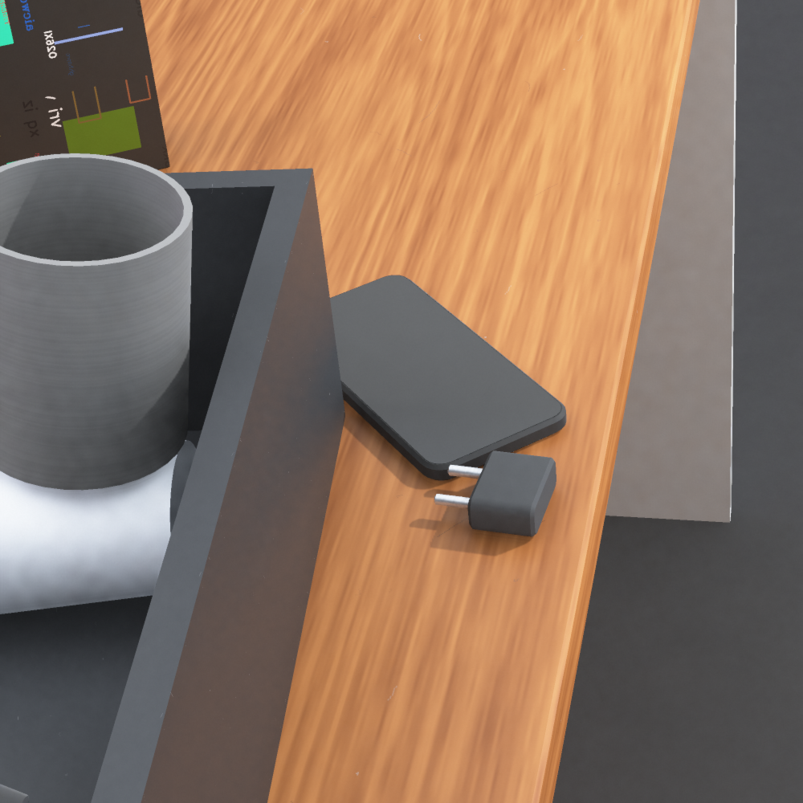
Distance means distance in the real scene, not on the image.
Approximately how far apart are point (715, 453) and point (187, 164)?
740 mm

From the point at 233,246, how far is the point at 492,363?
13.3 centimetres

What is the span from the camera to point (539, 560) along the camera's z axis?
746mm

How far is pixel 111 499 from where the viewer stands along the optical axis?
693mm

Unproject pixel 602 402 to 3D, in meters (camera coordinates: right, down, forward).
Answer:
(0.085, 0.001, 0.825)

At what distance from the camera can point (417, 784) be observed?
0.658 m

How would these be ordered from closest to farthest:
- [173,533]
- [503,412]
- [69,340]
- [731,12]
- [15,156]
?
[173,533] < [69,340] < [503,412] < [15,156] < [731,12]

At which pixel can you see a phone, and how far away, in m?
(434, 380), 0.835 m

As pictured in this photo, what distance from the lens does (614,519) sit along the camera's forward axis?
170.3 centimetres

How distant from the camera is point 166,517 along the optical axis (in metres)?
0.692

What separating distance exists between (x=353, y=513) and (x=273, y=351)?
120 millimetres

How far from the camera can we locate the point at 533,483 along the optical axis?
2.494ft

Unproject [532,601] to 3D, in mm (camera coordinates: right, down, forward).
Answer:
(49, 74, 727)

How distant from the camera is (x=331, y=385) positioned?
799mm

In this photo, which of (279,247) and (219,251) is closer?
(279,247)

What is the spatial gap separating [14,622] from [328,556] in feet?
0.400

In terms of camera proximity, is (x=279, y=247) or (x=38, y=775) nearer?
(x=38, y=775)

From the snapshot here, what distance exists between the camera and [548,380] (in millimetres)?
842
